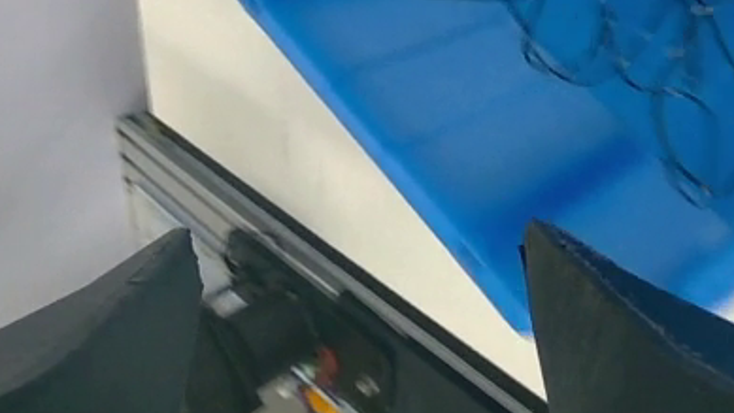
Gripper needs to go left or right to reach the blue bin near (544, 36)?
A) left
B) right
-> B) right
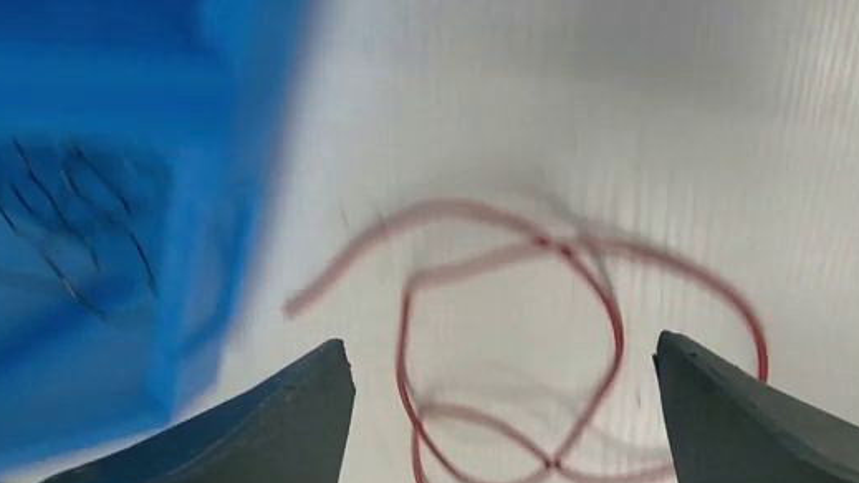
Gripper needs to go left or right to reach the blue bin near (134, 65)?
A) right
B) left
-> B) left
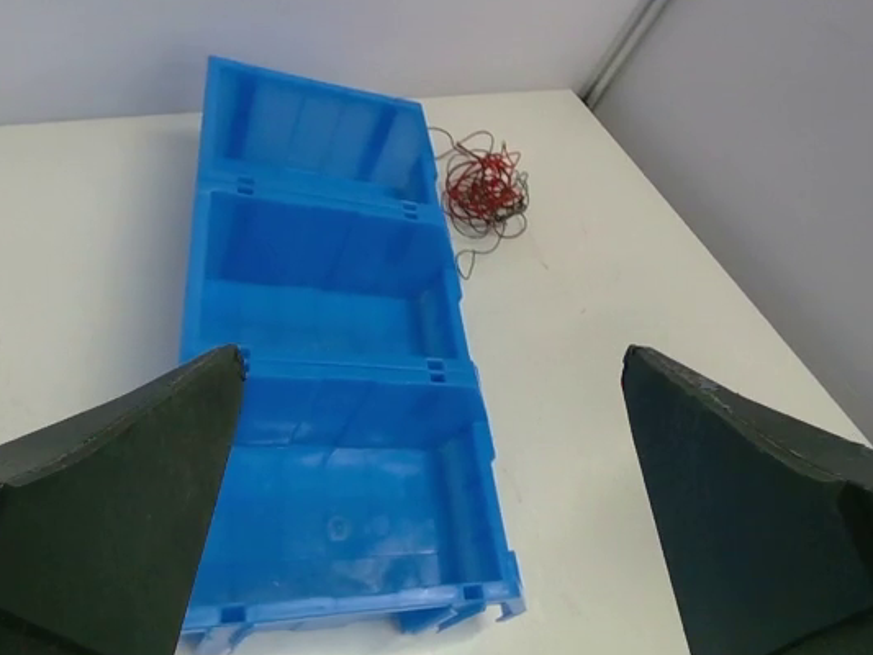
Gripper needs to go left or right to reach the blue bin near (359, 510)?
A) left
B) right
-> A) left
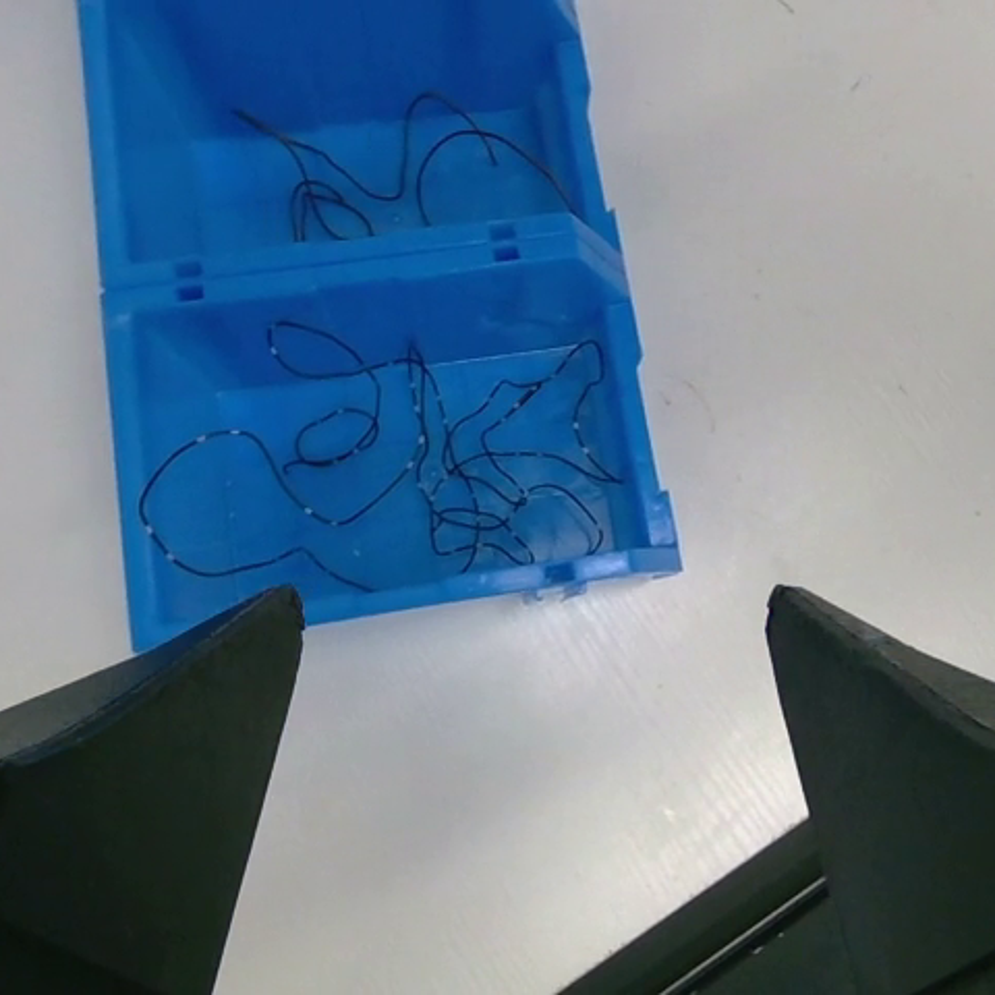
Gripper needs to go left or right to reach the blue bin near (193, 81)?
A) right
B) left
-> B) left
